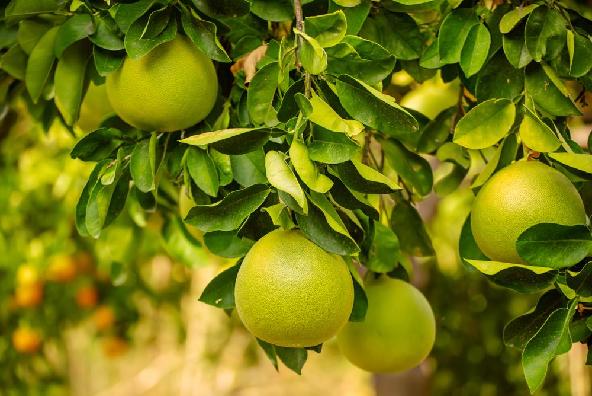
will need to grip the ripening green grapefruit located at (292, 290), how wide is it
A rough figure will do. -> approximately 124 mm
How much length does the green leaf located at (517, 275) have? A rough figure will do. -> approximately 94 mm
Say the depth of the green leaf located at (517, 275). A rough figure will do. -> approximately 988 mm
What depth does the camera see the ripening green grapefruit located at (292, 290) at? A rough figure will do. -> approximately 982 mm
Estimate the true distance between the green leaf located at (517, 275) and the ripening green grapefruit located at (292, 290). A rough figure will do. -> approximately 234 mm
